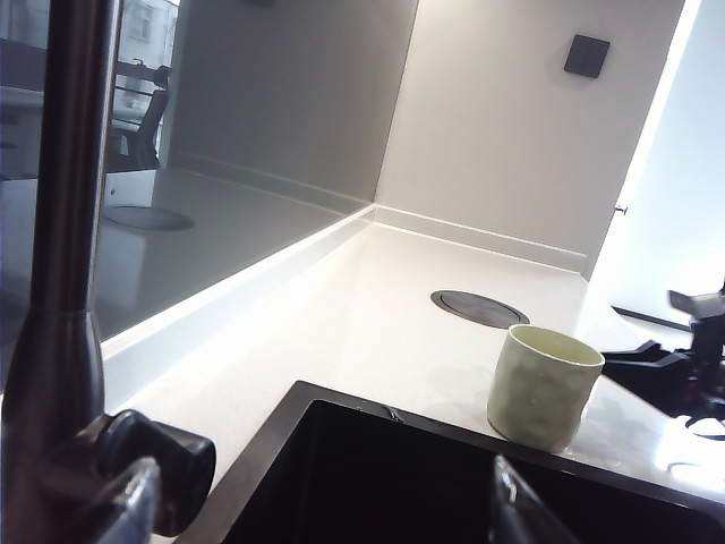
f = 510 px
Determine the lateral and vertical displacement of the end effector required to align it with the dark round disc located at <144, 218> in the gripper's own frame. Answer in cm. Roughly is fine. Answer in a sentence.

It's 18 cm left and 8 cm down in the gripper's frame.

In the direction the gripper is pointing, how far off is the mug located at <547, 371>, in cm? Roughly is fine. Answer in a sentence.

Along the tool axis, the mug located at <547, 371> sits beyond the tool tip by 29 cm.

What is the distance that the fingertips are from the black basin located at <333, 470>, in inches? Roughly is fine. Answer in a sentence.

The gap between the jaw tips and the black basin located at <333, 470> is about 16 in.

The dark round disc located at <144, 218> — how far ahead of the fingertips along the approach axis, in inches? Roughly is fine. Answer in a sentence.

Ignoring sideways offset, the dark round disc located at <144, 218> is ahead of the fingertips along the gripper's axis by 13 in.

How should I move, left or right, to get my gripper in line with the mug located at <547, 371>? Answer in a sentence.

Aligning the TCP with the mug located at <547, 371> requires a shift to the right.

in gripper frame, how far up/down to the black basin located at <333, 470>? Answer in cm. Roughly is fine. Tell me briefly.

Go 31 cm down.

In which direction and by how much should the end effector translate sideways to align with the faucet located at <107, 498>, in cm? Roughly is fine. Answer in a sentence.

The TCP must translate sideways to align with the faucet located at <107, 498>, by 3 cm left.

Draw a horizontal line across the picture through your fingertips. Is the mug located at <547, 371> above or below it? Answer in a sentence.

In the picture, the mug located at <547, 371> is above the fingertips.

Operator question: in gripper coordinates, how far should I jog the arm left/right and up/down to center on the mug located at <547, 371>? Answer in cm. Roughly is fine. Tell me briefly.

Move the gripper 16 cm right and 22 cm down.

